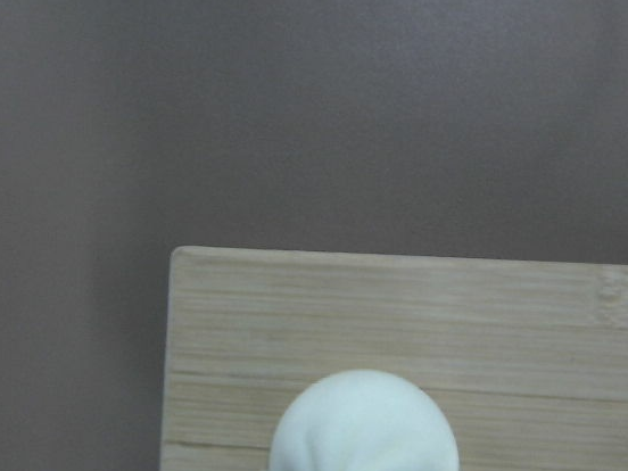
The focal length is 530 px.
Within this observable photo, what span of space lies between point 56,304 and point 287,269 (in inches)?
3.53

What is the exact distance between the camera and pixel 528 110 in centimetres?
18.5

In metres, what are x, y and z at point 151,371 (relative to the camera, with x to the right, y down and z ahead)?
(-0.059, 0.049, 0.192)

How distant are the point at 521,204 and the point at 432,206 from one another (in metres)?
0.03

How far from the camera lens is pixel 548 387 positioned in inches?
6.55

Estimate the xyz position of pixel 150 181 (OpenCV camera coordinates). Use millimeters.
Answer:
(-60, -20, 194)

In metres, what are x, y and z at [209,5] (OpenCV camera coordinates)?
(-0.038, -0.085, 0.193)

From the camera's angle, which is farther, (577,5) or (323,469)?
(577,5)

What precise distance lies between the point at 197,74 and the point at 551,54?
127 millimetres

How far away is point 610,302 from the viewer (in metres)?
0.17

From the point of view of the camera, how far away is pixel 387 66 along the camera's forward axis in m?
0.19

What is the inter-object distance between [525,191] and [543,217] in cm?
1.1

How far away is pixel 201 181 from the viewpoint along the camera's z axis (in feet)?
0.63

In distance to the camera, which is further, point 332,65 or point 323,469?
point 332,65

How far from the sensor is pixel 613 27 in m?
0.18

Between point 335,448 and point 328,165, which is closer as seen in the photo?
point 335,448

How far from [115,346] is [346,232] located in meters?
0.09

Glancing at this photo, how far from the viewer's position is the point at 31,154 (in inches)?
7.75

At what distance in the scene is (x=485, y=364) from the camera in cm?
16.8

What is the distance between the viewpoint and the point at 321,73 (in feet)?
0.62

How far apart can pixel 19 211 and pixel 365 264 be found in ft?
0.43
